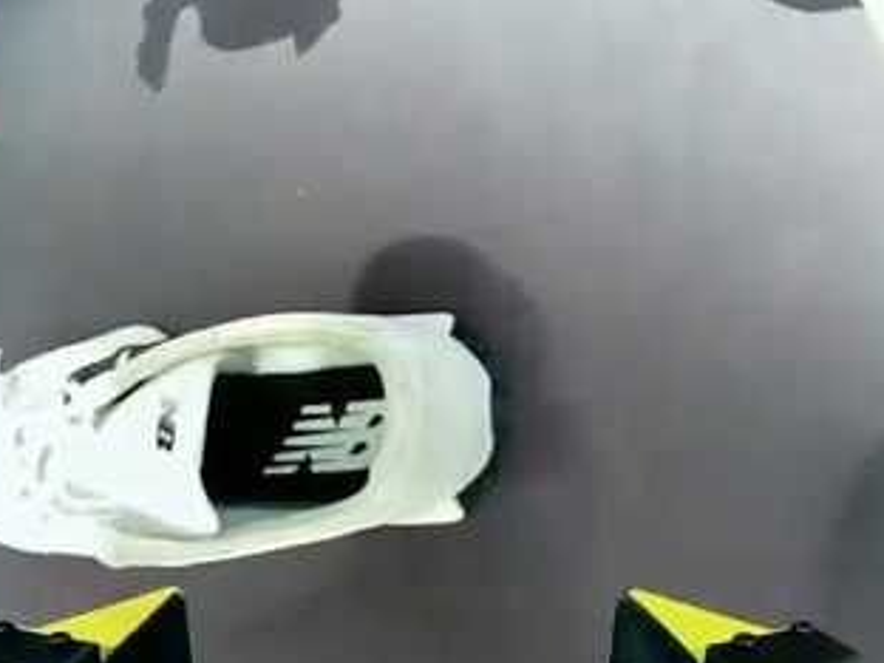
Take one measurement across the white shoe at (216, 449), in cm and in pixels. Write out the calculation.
Actual size ≈ 7.7 cm
Endpoints: (207, 329), (226, 558)
Apparent size = √((226 − 207)² + (558 − 329)²) = 230 px
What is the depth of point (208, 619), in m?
0.280
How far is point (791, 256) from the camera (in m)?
0.255
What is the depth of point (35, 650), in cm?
6.3
